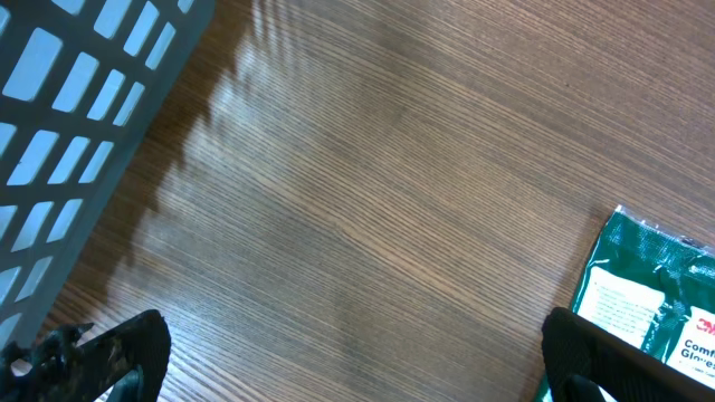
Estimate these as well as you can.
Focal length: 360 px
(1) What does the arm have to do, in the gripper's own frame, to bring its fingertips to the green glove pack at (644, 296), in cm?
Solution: 19.7 cm right, 9.5 cm down, 12.4 cm forward
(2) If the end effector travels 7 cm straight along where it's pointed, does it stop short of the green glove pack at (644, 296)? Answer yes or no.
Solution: Yes
